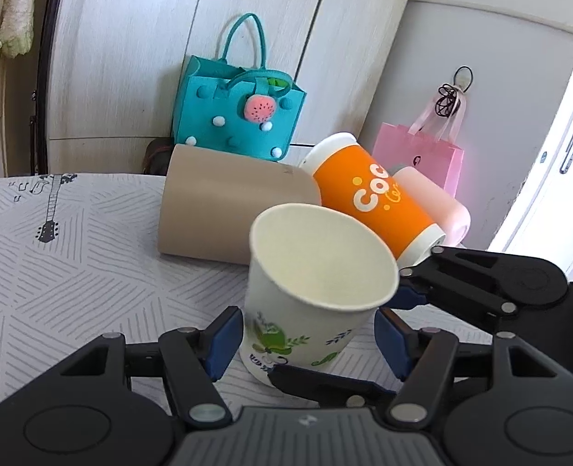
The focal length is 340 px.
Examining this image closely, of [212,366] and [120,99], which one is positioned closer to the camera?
[212,366]

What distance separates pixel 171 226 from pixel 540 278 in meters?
0.211

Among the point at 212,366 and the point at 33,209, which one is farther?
the point at 33,209

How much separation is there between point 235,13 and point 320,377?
900 millimetres

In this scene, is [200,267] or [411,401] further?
[200,267]

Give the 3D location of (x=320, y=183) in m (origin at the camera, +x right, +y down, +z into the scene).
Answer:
(0.029, -0.043, 0.299)

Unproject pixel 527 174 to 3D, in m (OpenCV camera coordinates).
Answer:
(0.595, -0.146, 0.690)

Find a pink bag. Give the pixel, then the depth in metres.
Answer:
(416, 157), 0.937 metres

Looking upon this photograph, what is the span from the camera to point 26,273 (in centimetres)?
17.1

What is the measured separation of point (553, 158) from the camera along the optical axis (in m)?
0.679

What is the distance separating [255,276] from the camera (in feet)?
0.436

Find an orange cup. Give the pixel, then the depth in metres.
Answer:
(371, 198), 0.277 metres

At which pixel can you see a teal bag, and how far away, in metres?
(242, 111), 0.742 metres

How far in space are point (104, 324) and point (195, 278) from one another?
7.2 centimetres

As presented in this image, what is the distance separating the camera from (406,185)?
373mm

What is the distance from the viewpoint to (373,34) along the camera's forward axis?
98.5 cm

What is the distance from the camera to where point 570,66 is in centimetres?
53.7

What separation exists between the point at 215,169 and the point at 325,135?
1.009 metres

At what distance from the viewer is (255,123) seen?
778mm

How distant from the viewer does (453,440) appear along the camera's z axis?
4.7 cm

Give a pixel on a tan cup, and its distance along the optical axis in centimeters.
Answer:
(228,212), 20.6 centimeters

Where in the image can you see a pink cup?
(435, 203)

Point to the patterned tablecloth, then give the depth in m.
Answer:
[26, 272], 0.173 m
